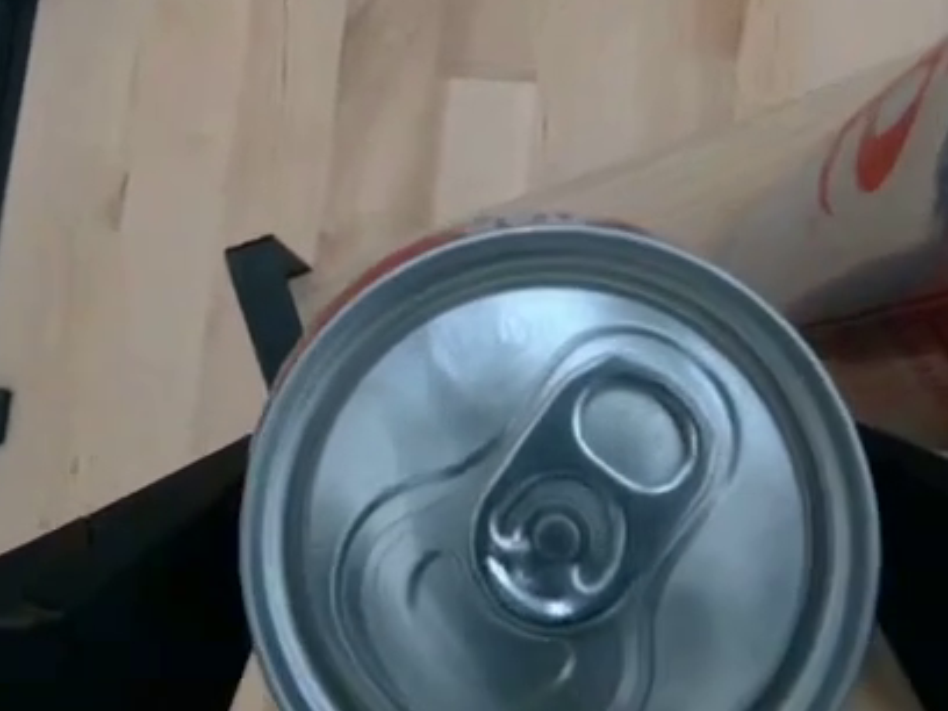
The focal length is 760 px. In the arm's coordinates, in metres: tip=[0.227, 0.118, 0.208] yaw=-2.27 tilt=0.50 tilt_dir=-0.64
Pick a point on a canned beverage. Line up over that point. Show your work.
Canned beverage: at (561, 516)
Going straight down, the gripper lands at: (567, 449)
Offset right in the picture ≈ -0.003 m
Offset up in the picture ≈ -0.005 m
Picture right, in the arm's axes = (cos(yaw), sin(yaw)) = (cos(-2.27), sin(-2.27)) = (-0.644, -0.765)
Picture up, in the arm's axes = (-sin(yaw), cos(yaw)) = (0.765, -0.644)
Move = offset right × picture right + offset up × picture up = -0.003 × (-0.644, -0.765) + (-0.005) × (0.765, -0.644) = (-0.002, 0.006) m
New position = tip + move = (0.227, 0.118) + (-0.002, 0.006) = (0.225, 0.124) m
Distance to move = √((-0.002)² + 0.006²) = 0.006 m
Lined up already (within 0.02 m)? 0.006 < 0.02, so yes
